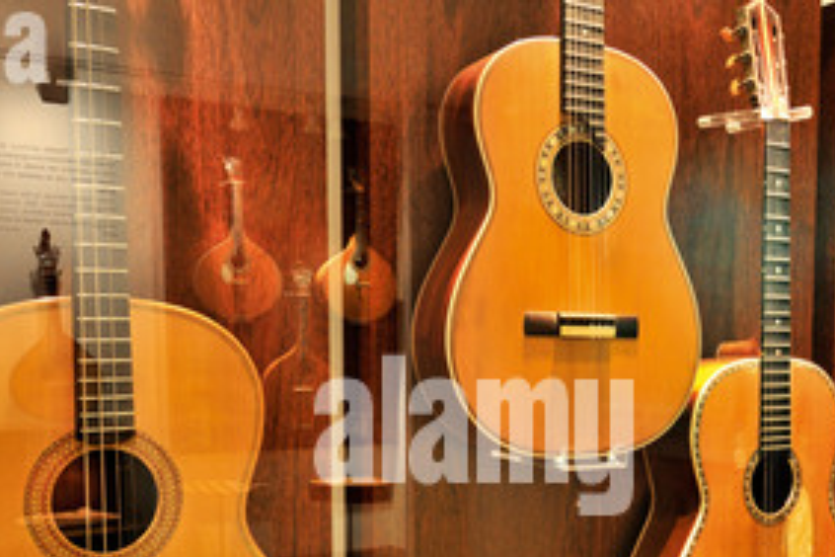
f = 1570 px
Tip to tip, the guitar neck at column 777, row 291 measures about 1.2 ft.
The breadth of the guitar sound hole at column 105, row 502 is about 0.3 ft.
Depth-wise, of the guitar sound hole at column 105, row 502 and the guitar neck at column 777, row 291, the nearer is the guitar sound hole.
